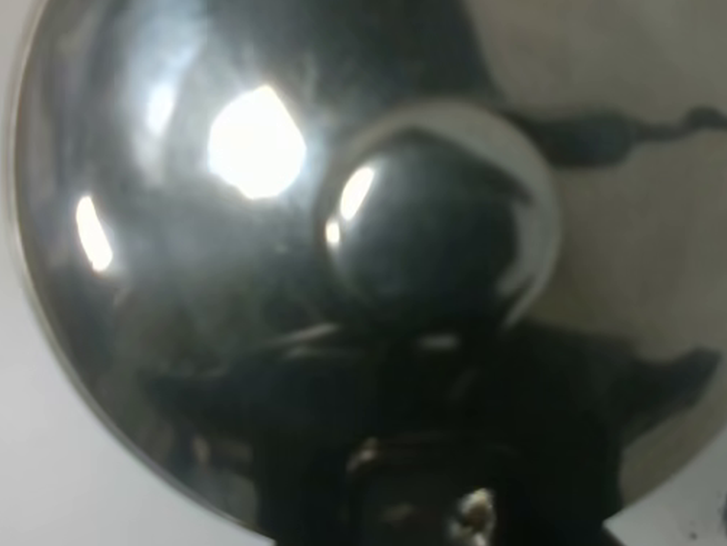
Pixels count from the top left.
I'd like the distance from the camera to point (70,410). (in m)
About 0.249 m.

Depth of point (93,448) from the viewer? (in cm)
About 24.9 cm.

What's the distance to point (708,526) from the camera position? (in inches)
About 9.5 in.

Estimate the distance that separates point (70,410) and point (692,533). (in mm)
About 175 mm.

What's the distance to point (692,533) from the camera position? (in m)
About 0.243 m.

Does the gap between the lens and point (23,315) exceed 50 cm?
No.

